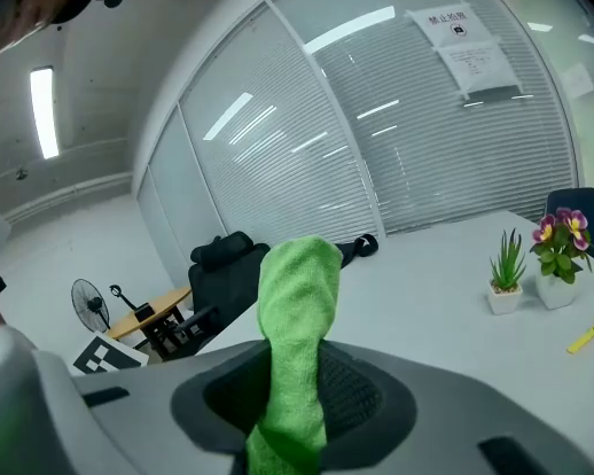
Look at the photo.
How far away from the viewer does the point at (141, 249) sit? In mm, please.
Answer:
2337
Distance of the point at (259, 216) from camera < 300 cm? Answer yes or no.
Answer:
Yes.
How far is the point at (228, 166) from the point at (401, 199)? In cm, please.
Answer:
107.3
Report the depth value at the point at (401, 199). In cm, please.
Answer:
71.2
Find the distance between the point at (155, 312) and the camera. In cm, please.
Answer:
103.9
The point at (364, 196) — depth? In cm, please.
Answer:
78.7
